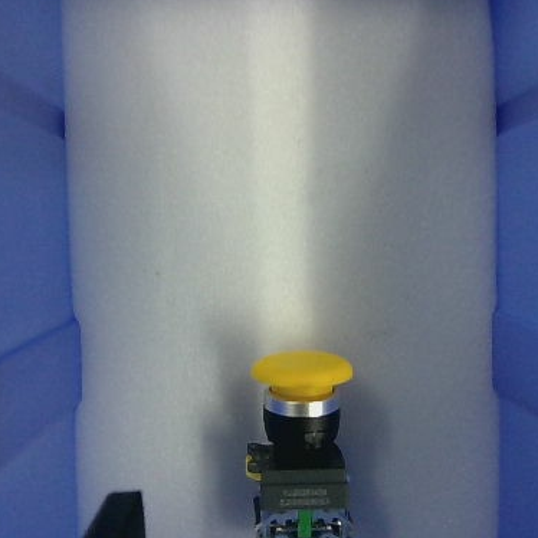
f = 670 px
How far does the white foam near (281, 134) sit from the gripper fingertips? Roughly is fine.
0.16 m

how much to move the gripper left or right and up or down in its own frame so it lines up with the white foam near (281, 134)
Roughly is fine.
0.02 m left and 0.10 m up

